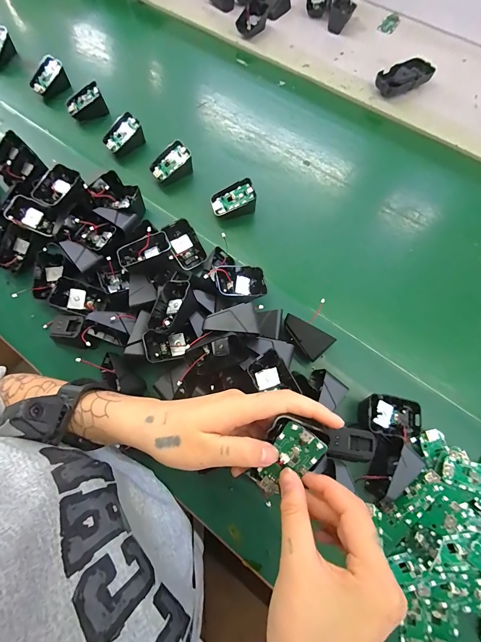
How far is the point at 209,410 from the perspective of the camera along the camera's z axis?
234mm

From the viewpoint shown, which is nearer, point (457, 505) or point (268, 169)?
point (457, 505)

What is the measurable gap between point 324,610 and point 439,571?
0.232 meters

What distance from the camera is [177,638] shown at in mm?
217

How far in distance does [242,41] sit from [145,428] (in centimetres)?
79.0

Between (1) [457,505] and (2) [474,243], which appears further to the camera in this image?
(2) [474,243]

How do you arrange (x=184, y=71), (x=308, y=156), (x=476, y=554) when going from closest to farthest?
(x=476, y=554), (x=308, y=156), (x=184, y=71)

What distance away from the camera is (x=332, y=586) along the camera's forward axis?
0.178 metres

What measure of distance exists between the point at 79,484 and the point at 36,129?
0.644 m

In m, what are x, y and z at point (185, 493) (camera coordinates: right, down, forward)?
(-0.068, 0.210, 0.378)

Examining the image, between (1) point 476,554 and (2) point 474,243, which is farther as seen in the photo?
(2) point 474,243

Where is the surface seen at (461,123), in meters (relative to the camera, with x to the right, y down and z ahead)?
(0.405, -0.361, 0.565)

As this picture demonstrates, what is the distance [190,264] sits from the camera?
0.458 m

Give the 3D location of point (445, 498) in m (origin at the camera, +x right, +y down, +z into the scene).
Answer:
(0.224, 0.194, 0.338)

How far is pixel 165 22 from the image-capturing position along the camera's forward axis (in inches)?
28.66

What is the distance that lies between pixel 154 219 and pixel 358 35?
1.973ft

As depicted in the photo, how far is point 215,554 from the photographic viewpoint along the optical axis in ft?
1.519

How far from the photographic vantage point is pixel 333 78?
59.9 centimetres

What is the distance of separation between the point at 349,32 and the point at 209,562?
3.404 feet

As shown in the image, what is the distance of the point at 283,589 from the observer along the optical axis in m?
0.188

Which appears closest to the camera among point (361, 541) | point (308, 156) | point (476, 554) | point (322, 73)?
point (361, 541)

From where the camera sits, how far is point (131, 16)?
0.753m

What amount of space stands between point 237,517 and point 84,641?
205mm
